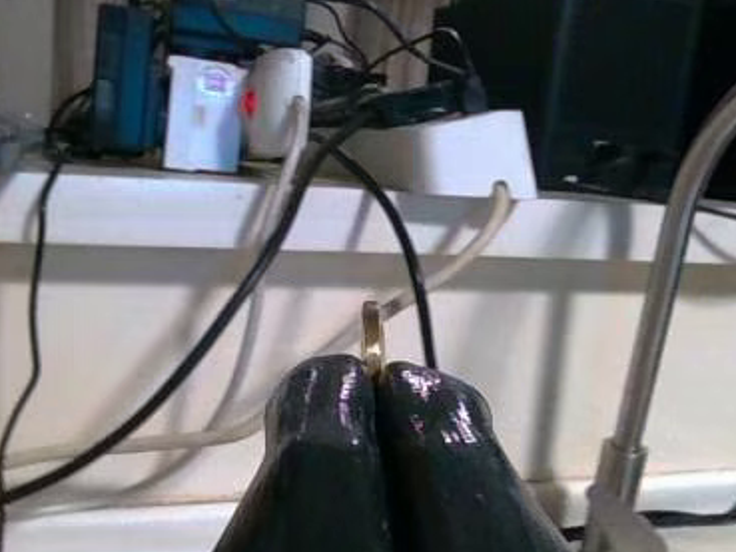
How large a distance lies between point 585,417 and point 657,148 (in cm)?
20.7

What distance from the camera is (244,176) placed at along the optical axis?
48.7 cm

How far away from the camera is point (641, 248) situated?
1.717ft

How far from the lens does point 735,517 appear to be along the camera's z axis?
0.624 metres

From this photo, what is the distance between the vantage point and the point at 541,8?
609mm

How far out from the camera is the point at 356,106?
1.745 feet

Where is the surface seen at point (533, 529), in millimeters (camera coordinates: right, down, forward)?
(14, 22, 68)

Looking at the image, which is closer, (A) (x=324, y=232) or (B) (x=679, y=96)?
(A) (x=324, y=232)

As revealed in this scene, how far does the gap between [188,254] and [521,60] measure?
1.015 feet

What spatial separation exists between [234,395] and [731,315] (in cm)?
36.9

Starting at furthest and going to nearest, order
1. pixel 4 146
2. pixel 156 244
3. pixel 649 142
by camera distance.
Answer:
1. pixel 649 142
2. pixel 156 244
3. pixel 4 146

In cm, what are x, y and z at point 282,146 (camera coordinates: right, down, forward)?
(-4.8, -7.0, 44.6)

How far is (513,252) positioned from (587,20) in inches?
8.08

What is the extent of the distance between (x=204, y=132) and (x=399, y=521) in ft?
1.441

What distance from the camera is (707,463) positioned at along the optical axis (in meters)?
0.630

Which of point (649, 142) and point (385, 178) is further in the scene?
point (649, 142)

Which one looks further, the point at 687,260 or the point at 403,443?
the point at 687,260

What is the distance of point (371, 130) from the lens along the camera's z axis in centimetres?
49.9

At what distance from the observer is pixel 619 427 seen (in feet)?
1.703

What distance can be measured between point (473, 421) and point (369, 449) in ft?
0.041

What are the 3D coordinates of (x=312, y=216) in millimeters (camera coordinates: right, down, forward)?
(-32, -32, 450)

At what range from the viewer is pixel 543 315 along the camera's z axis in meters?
0.552

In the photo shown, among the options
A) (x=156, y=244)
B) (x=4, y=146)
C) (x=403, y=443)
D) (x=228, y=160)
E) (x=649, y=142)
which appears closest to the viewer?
(x=403, y=443)
